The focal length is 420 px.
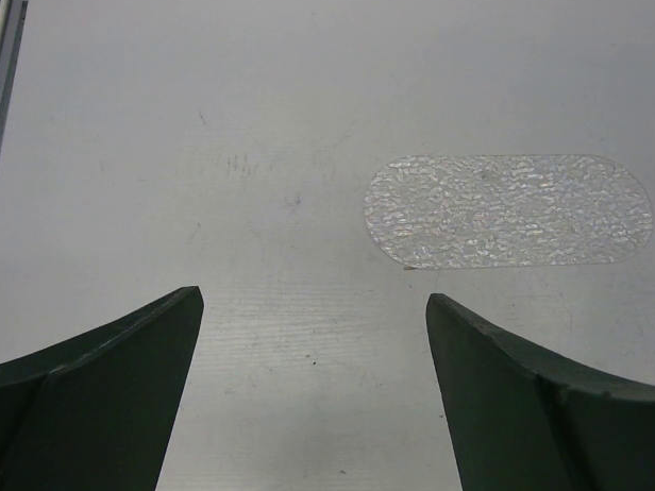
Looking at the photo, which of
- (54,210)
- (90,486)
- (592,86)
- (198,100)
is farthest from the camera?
(592,86)

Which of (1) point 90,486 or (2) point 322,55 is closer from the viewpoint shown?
(1) point 90,486

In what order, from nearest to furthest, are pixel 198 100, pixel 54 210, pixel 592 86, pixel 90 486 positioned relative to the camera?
pixel 90 486 → pixel 54 210 → pixel 198 100 → pixel 592 86

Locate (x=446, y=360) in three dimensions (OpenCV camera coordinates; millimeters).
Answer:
(35, 34, 124)

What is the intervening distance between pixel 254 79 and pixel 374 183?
17.1 centimetres

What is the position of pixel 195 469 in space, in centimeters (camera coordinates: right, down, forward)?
(-10.7, 18.1, 33.3)

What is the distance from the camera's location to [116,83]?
0.43 metres

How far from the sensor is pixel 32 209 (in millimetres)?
388

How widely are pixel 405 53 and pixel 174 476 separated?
46.9 cm

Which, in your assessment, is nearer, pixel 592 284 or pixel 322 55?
pixel 592 284

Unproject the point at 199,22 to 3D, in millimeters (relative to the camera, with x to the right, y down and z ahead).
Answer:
(-141, -245, 460)

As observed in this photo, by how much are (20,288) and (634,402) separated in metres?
0.44

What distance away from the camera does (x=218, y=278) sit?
1.242 feet

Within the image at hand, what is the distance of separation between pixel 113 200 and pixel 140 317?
32.7 cm

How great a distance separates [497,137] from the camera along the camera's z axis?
1.438 feet

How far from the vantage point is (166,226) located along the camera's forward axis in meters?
0.39

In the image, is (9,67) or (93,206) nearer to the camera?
(93,206)

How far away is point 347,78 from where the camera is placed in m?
0.45

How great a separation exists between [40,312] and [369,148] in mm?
340

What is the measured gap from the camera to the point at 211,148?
0.42 meters

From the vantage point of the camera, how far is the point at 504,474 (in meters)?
0.09

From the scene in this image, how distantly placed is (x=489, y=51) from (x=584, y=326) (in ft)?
1.02

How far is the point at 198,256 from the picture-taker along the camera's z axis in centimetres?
38.3
